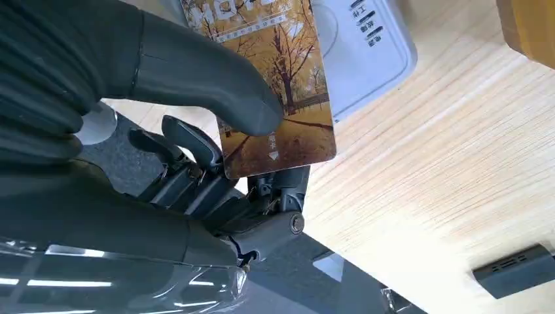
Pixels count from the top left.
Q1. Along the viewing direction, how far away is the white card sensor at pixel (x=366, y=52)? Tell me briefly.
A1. It's roughly 5.5 inches from the lens.

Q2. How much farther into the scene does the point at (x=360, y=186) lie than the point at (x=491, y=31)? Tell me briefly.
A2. Around 2.8 inches, I think.

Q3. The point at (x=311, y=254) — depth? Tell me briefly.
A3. It's roughly 60.7 inches from the lens.

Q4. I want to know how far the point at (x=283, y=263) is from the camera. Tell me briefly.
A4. 62.8 inches from the camera.

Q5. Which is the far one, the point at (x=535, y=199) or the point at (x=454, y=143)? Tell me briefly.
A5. The point at (x=535, y=199).

